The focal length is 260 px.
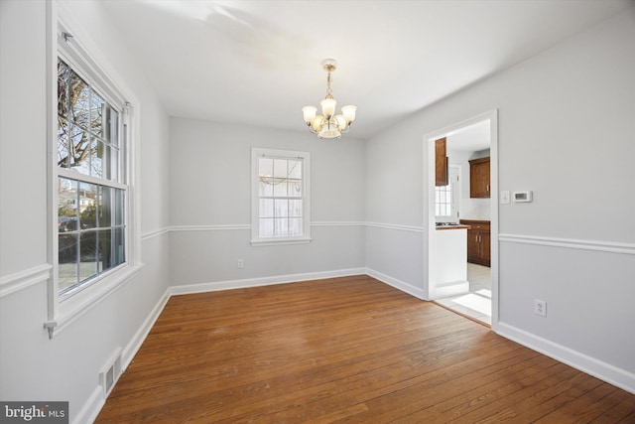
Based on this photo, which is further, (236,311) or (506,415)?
(236,311)

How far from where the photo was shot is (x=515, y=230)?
2.36m

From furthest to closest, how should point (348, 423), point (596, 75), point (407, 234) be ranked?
1. point (407, 234)
2. point (596, 75)
3. point (348, 423)

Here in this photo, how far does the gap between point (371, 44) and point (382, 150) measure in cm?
235

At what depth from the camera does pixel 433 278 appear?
11.2 feet

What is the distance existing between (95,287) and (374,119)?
3576 millimetres

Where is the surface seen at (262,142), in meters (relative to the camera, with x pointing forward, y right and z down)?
(4.07, -0.87, -1.10)

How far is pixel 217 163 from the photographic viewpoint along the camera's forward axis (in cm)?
384

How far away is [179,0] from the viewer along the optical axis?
5.36 feet

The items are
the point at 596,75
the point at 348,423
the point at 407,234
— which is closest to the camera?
the point at 348,423

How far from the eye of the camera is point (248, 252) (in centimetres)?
401

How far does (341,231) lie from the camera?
4.63 meters

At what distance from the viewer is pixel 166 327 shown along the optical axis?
2619 mm

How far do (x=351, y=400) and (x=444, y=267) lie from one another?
260 centimetres

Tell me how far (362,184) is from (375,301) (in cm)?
219

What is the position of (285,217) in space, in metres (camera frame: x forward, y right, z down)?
(4.29, -0.54, 0.10)

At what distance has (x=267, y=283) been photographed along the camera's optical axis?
408 cm

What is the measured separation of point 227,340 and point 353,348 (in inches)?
45.4

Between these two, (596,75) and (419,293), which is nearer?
(596,75)

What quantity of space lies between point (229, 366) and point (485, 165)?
621cm

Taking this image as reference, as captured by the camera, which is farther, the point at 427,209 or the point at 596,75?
the point at 427,209

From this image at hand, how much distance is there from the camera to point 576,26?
185 centimetres

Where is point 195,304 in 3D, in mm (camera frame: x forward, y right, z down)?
(3254, -1540, 1170)
